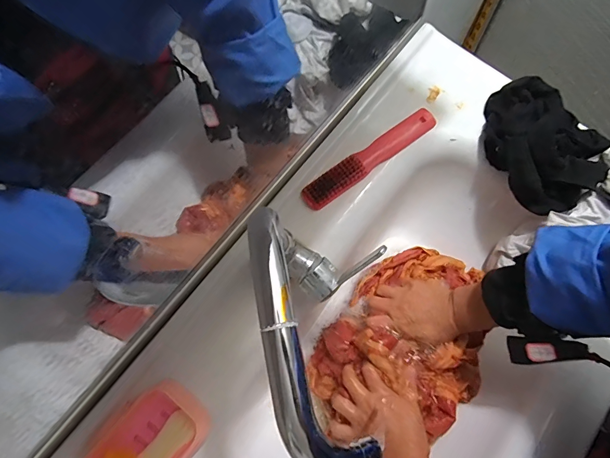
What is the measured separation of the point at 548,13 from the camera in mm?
736

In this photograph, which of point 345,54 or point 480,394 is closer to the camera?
point 480,394

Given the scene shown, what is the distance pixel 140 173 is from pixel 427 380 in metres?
0.51

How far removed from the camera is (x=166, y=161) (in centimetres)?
60.7

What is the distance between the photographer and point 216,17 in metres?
0.37

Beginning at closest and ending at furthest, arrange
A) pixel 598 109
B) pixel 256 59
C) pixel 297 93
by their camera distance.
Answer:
pixel 256 59, pixel 297 93, pixel 598 109

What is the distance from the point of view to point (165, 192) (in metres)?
0.63

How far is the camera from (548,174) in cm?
44.3

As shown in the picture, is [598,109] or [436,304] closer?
[436,304]

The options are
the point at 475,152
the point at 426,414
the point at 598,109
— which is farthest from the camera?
the point at 598,109

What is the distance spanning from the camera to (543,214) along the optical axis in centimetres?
46.6

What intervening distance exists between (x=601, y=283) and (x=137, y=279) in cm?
35.9

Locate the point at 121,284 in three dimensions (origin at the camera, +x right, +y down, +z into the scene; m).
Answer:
(-0.120, 0.037, 0.261)

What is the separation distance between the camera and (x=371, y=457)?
241 millimetres

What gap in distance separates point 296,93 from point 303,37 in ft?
0.26

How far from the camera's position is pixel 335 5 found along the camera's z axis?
52.5cm

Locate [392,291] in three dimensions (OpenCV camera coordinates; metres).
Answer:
(0.122, 0.086, 0.508)

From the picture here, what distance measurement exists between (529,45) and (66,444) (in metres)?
1.05

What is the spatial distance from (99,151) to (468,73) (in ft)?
1.75

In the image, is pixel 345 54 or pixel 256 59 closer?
pixel 256 59

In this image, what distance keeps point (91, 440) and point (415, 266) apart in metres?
0.44

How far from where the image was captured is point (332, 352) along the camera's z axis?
0.51m

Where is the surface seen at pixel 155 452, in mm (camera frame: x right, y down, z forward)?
(-155, 235, 411)
